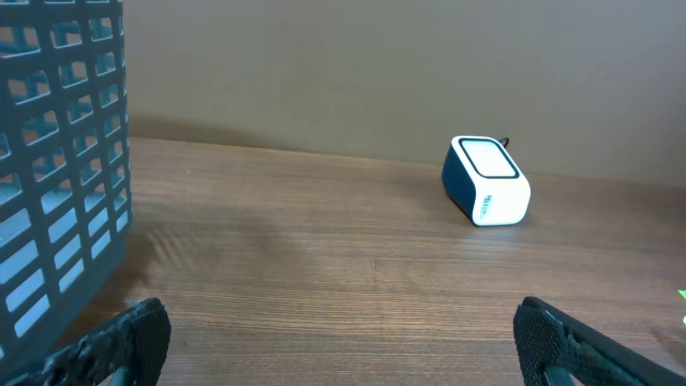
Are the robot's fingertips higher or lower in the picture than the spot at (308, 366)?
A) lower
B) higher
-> B
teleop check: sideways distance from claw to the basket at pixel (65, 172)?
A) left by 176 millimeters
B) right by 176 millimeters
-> A
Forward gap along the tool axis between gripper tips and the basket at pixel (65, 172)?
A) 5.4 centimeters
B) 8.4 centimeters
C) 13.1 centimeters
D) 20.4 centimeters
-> C
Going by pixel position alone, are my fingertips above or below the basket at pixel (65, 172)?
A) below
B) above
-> A
